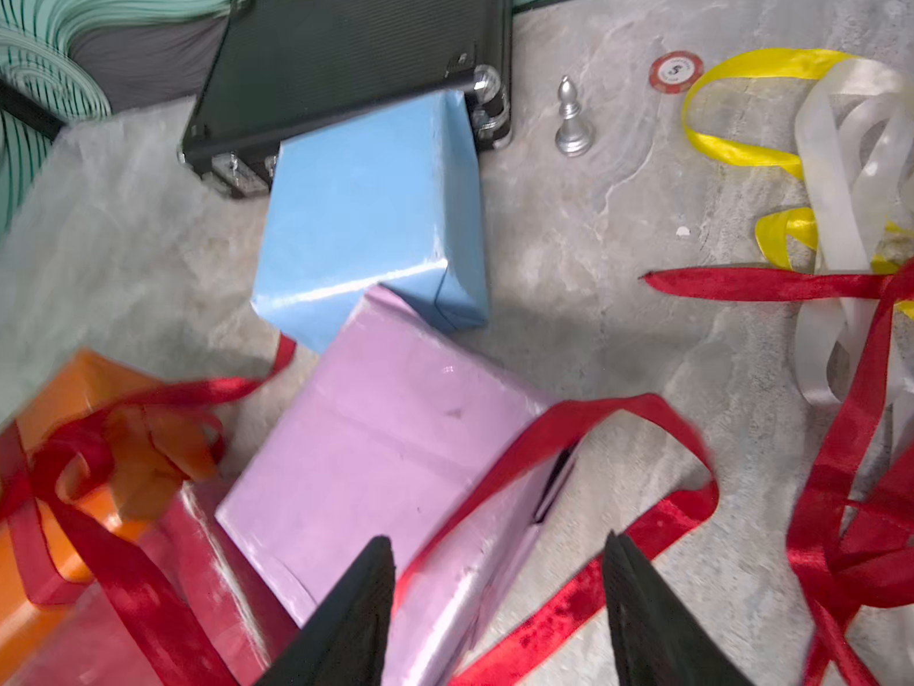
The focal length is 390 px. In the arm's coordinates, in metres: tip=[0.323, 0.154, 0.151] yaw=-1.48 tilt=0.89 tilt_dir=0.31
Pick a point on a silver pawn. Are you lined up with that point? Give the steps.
Silver pawn: at (574, 134)
Where the gripper would land if lowered straight down: (558, 532)
Gap right in the picture ≈ 0.031 m
Gap up in the picture ≈ 0.265 m
Picture right, in the arm's axes = (cos(yaw), sin(yaw)) = (cos(-1.48), sin(-1.48)) = (0.091, -0.996)
Picture up, in the arm's axes = (-sin(yaw), cos(yaw)) = (0.996, 0.091)
Move = gap right × picture right + gap up × picture up = 0.031 × (0.091, -0.996) + 0.265 × (0.996, 0.091) = (0.267, -0.007) m
Goal = tip + move = (0.323, 0.154) + (0.267, -0.007) = (0.590, 0.147) m
Distance to move = √(0.267² + (-0.007)²) = 0.267 m
Lined up (within 0.02 m)? 0.267 ≥ 0.02, so no
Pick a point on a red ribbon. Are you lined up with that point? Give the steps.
Red ribbon: at (161, 624)
Where the gripper would land if lowered straight down: (558, 532)
Gap right in the picture ≈ -0.178 m
Gap up in the picture ≈ -0.036 m
Picture right, in the arm's axes = (cos(yaw), sin(yaw)) = (cos(-1.48), sin(-1.48)) = (0.091, -0.996)
Picture up, in the arm's axes = (-sin(yaw), cos(yaw)) = (0.996, 0.091)
Move = gap right × picture right + gap up × picture up = -0.178 × (0.091, -0.996) + (-0.036) × (0.996, 0.091) = (-0.052, 0.174) m
Goal = tip + move = (0.323, 0.154) + (-0.052, 0.174) = (0.271, 0.328) m
Distance to move = √((-0.052)² + 0.174²) = 0.182 m
Lined up (within 0.02 m)? 0.182 ≥ 0.02, so no
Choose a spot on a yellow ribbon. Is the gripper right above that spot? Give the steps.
Yellow ribbon: at (778, 64)
Where the gripper would land if lowered straight down: (558, 532)
Gap right in the picture ≈ 0.184 m
Gap up in the picture ≈ 0.298 m
Picture right, in the arm's axes = (cos(yaw), sin(yaw)) = (cos(-1.48), sin(-1.48)) = (0.091, -0.996)
Picture up, in the arm's axes = (-sin(yaw), cos(yaw)) = (0.996, 0.091)
Move = gap right × picture right + gap up × picture up = 0.184 × (0.091, -0.996) + 0.298 × (0.996, 0.091) = (0.314, -0.156) m
Goal = tip + move = (0.323, 0.154) + (0.314, -0.156) = (0.637, -0.002) m
Distance to move = √(0.314² + (-0.156)²) = 0.351 m
Lined up (within 0.02 m)? 0.351 ≥ 0.02, so no
